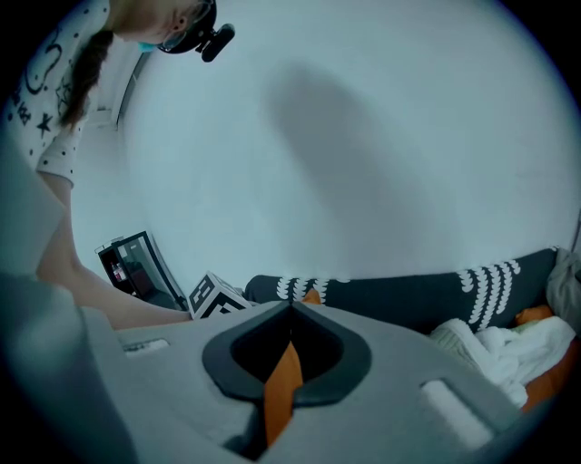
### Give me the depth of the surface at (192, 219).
619mm.

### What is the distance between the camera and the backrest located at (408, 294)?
295mm.

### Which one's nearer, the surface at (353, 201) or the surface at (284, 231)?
The surface at (353, 201).

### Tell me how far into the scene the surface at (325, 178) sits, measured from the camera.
334mm.

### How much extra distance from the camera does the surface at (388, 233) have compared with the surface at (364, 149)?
46mm.

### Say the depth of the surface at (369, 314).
326mm.

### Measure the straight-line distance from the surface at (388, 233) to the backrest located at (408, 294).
187mm.

